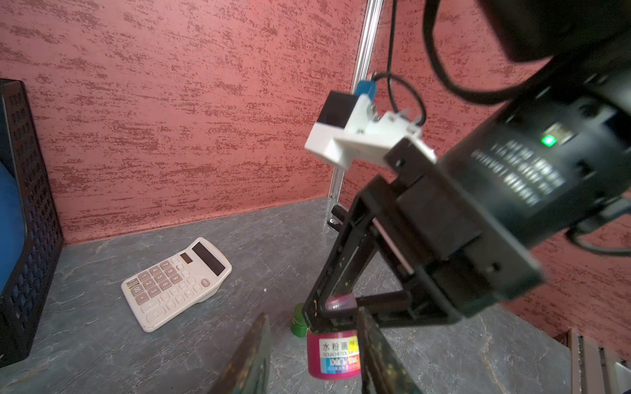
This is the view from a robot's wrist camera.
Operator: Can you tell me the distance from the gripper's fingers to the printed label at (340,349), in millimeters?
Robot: The printed label at (340,349) is 38 mm away.
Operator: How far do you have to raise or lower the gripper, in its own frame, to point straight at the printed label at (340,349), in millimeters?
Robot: The up/down move of the end effector in its own frame that lines it up with the printed label at (340,349) is 34 mm down.
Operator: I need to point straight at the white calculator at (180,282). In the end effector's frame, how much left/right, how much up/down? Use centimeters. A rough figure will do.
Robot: The alignment correction needed for the white calculator at (180,282) in the end effector's frame is 23 cm left and 21 cm down.
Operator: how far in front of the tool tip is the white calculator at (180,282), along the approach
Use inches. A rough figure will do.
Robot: Roughly 8 in.
